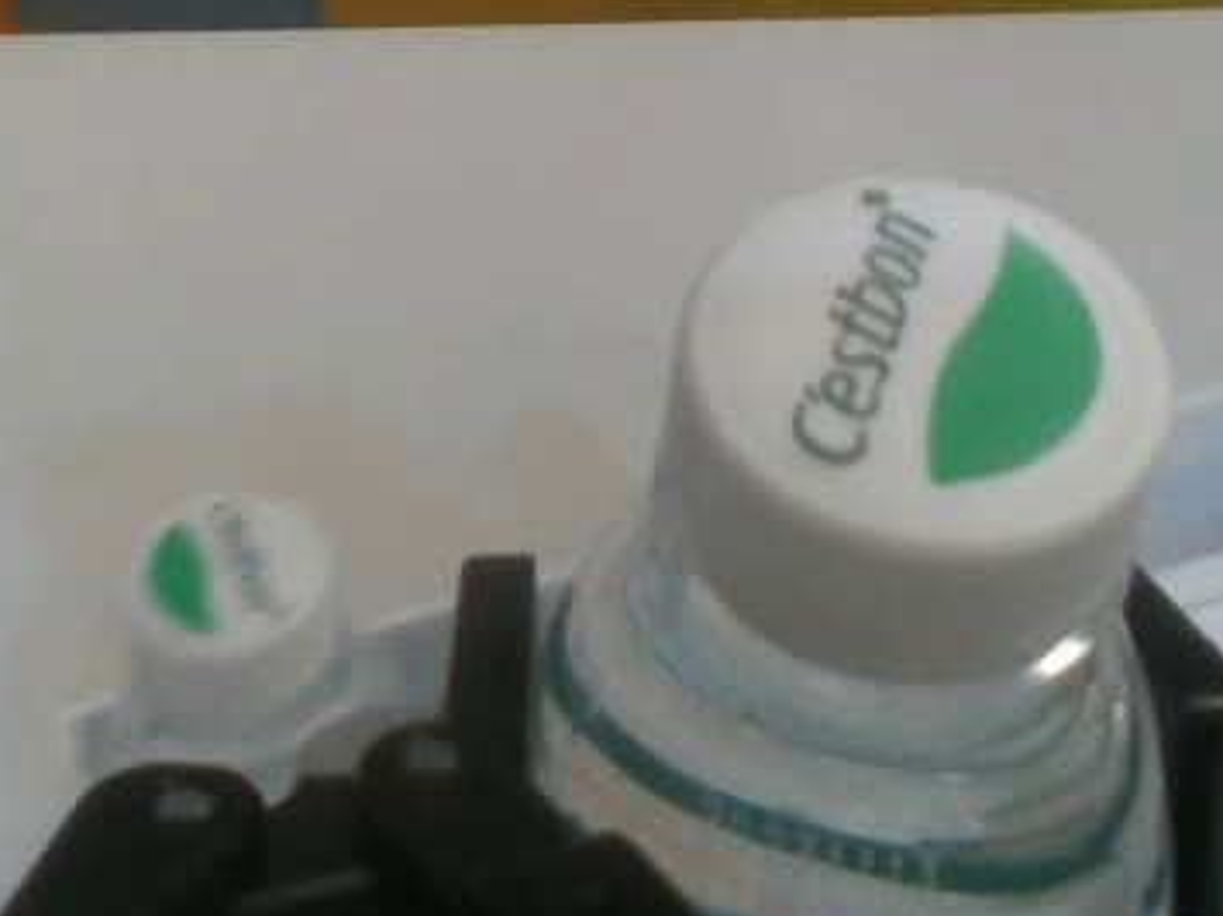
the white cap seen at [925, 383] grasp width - 3.1 cm
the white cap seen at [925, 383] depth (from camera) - 14.1 cm
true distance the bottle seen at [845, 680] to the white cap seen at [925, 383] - 2.2 cm
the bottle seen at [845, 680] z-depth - 14.5 cm
